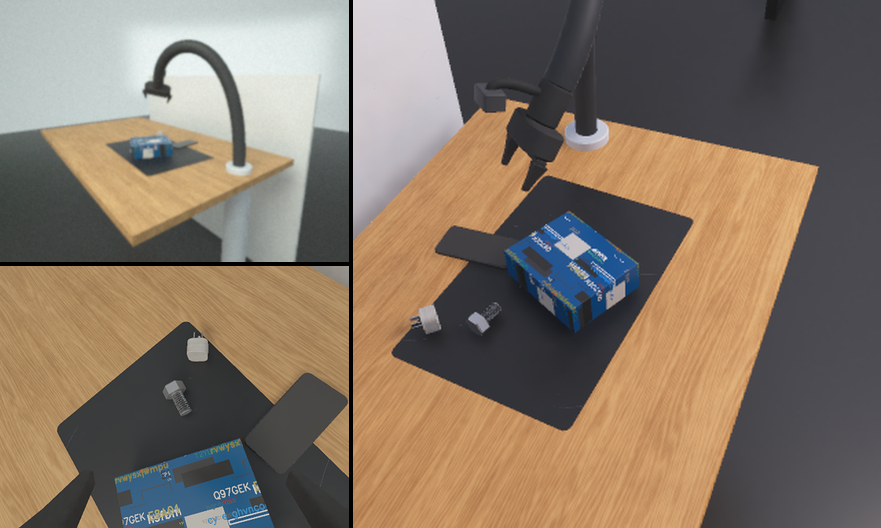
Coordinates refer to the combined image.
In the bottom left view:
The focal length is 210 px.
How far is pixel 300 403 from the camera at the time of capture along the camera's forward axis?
300 millimetres

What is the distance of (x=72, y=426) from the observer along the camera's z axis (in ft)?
1.239

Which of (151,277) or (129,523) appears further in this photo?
(151,277)

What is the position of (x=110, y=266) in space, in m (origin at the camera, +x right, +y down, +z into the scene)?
(-0.140, -0.284, 0.458)

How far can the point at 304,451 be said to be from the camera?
0.935ft

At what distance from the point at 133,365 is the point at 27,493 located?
28.7cm

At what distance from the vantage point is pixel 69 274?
0.479 m

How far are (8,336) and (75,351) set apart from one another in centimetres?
18.4

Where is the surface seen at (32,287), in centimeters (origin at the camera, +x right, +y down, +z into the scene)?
(-33.3, -25.6, 49.4)

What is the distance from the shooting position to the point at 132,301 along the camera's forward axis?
1.380 ft

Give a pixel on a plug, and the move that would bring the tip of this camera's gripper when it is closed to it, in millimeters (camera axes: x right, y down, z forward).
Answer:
(197, 349), offset (28, -112, 221)

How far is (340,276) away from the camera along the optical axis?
0.439m

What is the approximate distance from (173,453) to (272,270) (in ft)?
1.175

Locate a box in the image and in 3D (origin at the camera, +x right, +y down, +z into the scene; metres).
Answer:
[195, 492], at (0.025, 0.115, 0.255)

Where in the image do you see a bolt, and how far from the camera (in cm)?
(177,396), 32.3 cm

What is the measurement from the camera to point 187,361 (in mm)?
362

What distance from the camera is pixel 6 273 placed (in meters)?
0.527

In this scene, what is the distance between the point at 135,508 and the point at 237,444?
0.150 m

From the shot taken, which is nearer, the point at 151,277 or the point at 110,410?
the point at 110,410

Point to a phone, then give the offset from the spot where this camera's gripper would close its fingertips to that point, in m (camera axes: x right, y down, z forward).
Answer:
[295,422], offset (0.161, -0.003, 0.193)
